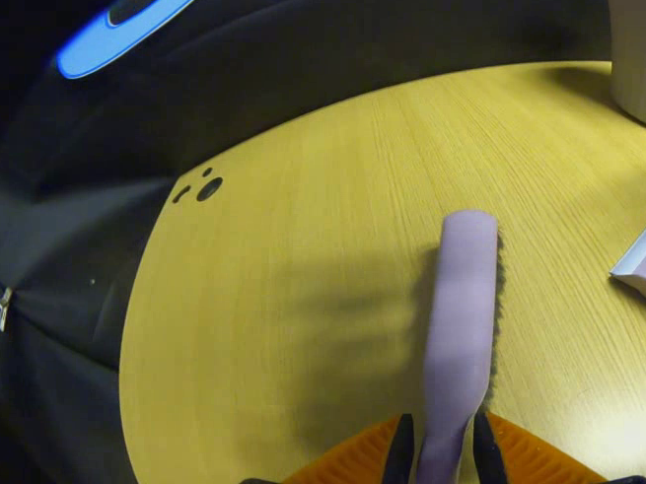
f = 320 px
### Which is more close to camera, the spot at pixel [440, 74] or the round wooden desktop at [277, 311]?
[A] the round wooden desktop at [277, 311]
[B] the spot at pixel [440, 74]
A

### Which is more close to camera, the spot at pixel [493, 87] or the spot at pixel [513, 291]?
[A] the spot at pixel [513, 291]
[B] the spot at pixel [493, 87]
A

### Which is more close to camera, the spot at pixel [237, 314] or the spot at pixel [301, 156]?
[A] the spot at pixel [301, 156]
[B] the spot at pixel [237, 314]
B

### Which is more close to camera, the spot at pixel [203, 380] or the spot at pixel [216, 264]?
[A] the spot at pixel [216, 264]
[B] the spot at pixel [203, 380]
B

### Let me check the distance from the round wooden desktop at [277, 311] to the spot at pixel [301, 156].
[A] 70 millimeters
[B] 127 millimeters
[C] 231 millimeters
C

